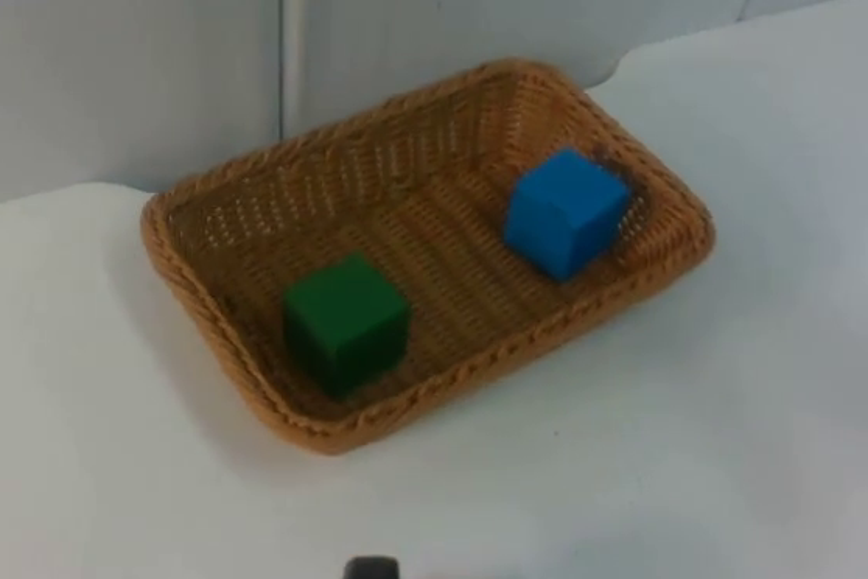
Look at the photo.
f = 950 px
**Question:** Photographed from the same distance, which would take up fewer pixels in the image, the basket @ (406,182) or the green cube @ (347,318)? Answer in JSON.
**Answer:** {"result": "the green cube"}

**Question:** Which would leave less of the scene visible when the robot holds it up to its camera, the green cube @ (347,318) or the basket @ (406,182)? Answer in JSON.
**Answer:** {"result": "the basket"}

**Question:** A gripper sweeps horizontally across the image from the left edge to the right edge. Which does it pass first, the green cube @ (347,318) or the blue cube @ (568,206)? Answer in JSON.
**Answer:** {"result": "the green cube"}

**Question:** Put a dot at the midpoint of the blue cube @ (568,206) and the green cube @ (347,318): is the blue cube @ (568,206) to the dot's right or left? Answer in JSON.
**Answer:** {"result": "right"}

